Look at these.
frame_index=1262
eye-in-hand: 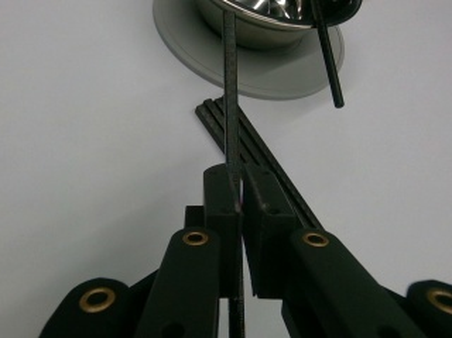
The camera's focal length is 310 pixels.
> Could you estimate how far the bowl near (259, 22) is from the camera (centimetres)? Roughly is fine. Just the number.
18
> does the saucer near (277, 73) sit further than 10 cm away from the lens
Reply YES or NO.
YES
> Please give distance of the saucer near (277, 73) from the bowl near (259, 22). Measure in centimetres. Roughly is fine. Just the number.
5
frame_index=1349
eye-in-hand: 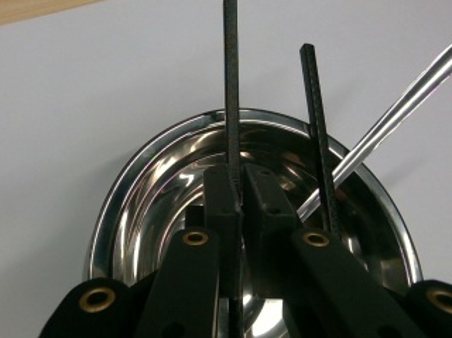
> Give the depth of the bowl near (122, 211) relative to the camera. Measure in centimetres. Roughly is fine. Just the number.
11
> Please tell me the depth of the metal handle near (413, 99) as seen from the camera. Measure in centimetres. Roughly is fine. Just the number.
15
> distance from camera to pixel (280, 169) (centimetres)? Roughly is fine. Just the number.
16
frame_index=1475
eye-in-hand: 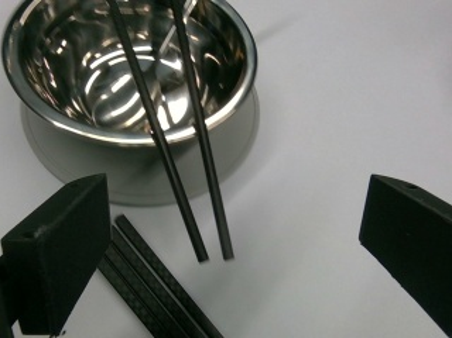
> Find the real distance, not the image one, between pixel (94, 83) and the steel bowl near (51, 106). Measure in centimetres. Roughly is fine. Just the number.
6
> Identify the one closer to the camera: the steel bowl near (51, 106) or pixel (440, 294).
pixel (440, 294)
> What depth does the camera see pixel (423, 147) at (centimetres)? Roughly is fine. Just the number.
25
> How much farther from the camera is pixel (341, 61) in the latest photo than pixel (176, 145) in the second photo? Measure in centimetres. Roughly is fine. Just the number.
15
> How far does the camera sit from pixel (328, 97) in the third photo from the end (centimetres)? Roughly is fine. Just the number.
23
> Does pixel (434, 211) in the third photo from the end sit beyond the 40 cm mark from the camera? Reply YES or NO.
NO
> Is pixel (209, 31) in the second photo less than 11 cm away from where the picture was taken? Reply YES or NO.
NO
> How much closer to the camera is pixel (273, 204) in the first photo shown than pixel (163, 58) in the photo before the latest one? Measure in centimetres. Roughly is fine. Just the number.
12
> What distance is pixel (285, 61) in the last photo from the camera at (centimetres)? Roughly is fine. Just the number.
26
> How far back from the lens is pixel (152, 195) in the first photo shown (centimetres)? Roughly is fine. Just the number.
16
